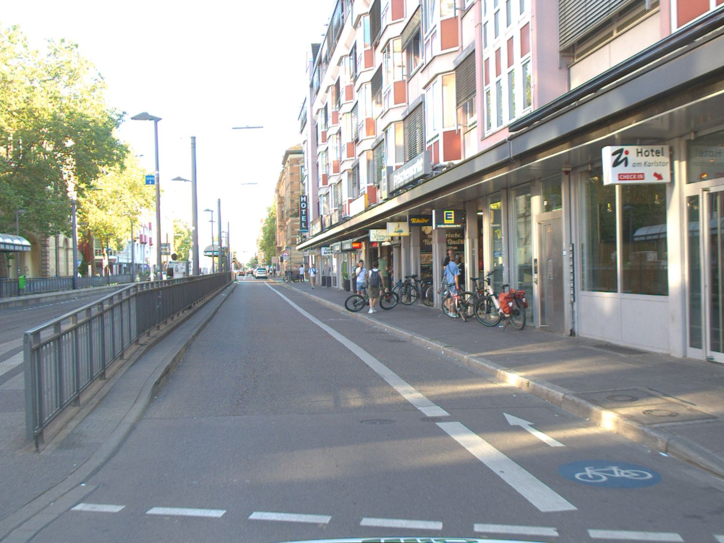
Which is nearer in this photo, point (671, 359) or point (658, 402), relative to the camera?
point (658, 402)

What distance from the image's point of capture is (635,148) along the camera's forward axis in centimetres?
1107

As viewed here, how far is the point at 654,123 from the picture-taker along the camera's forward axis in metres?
9.97

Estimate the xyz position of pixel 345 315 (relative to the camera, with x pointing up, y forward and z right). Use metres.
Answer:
(-1.47, 25.63, -0.58)

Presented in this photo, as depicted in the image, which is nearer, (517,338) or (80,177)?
(517,338)

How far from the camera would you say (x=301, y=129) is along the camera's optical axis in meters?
70.0

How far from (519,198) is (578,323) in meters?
4.18

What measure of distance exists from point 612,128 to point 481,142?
21.5ft

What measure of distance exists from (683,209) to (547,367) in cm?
281

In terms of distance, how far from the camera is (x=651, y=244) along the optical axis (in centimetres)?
1358

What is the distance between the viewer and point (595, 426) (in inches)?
281

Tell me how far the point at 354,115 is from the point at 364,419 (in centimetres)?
3331

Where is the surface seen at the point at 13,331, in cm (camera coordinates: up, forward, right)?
(-164, 2113, -994)

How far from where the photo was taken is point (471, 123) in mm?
19691

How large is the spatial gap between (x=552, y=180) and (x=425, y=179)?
6.15 m

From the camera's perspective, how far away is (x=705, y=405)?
7305 mm

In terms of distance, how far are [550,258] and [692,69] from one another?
6.92 metres

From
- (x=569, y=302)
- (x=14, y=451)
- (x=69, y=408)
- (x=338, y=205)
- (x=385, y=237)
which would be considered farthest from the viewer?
(x=338, y=205)

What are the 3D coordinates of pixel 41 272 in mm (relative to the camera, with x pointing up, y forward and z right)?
(-42, 68771, -29740)

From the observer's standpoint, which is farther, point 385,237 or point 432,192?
point 385,237

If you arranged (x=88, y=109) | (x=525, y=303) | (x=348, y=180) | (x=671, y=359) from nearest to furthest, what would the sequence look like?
(x=671, y=359)
(x=525, y=303)
(x=348, y=180)
(x=88, y=109)

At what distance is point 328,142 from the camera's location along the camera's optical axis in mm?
53102

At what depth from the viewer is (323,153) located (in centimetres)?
5409
